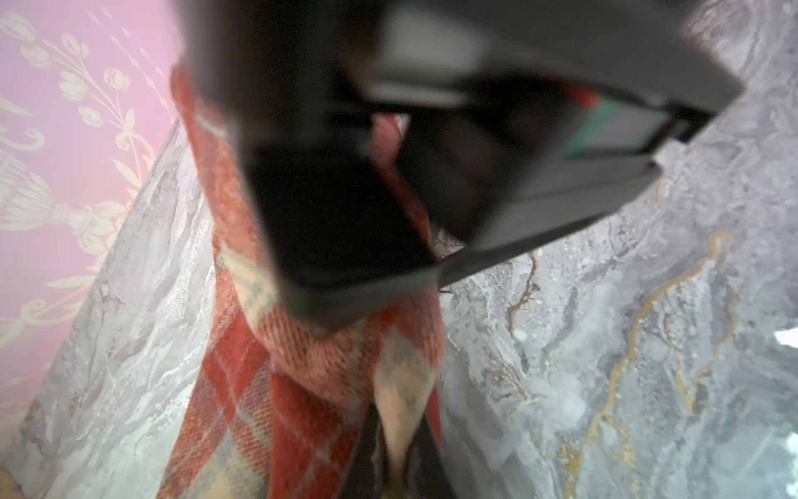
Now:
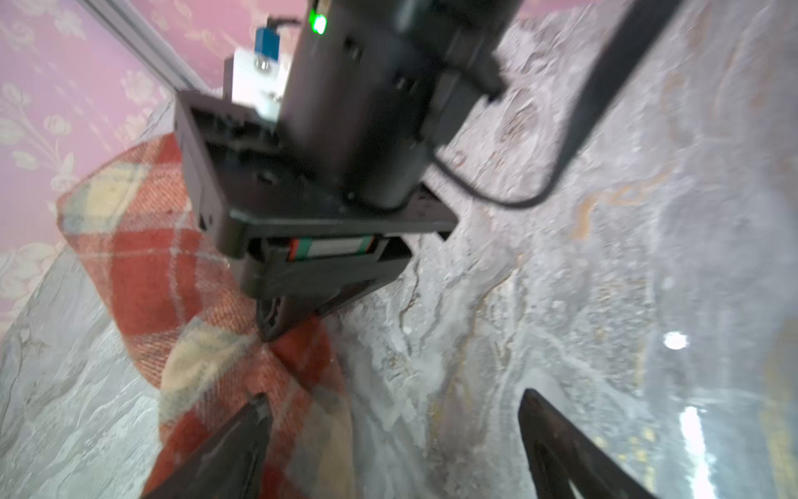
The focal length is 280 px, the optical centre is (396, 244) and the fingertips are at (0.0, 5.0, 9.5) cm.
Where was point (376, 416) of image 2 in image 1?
[476, 446]
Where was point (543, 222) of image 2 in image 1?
[769, 185]
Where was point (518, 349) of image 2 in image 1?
[722, 390]
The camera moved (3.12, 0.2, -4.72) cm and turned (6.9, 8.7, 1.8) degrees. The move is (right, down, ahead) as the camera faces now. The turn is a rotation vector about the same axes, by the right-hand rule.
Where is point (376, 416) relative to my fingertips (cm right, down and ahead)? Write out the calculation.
Same point in image 1: (476, 446)
Lens distortion: small
With the camera's turn undone = (476, 446) rotated by (-6.9, -8.7, -1.8) degrees = (444, 492)
Parallax in y = 492 - 416 = 76 px
Pixels from centre = 492 - 244 = 248 px
Depth = (focal length * move down - pixels from centre * move ahead) / parallax = (280 * 0.2 - 248 * (-4.72)) / 76 = (56 - (-1170.56)) / 76 = 1226.56 / 76 = 16.1 cm
Right of the camera ≈ -1.1 cm
Down from the camera ≈ 9.2 cm
Offset = (right, down, depth) - fingertips = (-1.1, 9.2, 16.1) - (0.0, 5.0, 9.5) = (-1.1, 4.2, 6.6) cm
If I closed now, would that point be between the fingertips? no
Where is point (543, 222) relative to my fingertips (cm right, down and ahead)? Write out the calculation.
Same point in image 1: (769, 185)
Lens distortion: small
With the camera's turn undone = (769, 185) rotated by (-6.9, -8.7, -1.8) degrees = (664, 217)
Parallax in x = 664 - 543 = 121 px
Pixels from centre = 664 - 396 = 268 px
Depth = (focal length * move right - pixels from centre * move ahead) / parallax = (280 * 3.12 - 268 * (-4.72)) / 121 = (873.6 - (-1264.96)) / 121 = 2138.56 / 121 = 17.7 cm
Right of the camera = (x - centre x) * depth / focal length = (543 - 396) * 17.7 / 280 = 9.3 cm
Down from the camera = (y - centre y) * depth / focal length = (222 - 244) * 17.7 / 280 = -1.4 cm
Offset = (right, down, depth) - fingertips = (9.3, -1.4, 17.7) - (0.0, 5.0, 9.5) = (9.3, -6.4, 8.2) cm
If I closed now, would that point be between the fingertips? no
